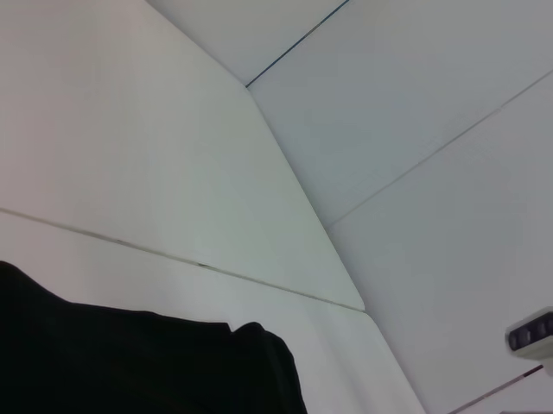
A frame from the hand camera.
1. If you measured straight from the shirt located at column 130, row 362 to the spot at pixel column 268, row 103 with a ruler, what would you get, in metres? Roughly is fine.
Approx. 0.84 metres
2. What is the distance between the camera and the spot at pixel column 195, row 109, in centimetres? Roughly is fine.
Approx. 80 centimetres
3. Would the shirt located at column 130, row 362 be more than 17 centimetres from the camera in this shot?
Yes
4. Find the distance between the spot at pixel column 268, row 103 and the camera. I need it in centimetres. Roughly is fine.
Approx. 113 centimetres
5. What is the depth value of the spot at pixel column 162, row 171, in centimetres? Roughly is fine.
Approx. 58 centimetres
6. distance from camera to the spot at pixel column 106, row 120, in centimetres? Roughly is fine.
Approx. 55 centimetres
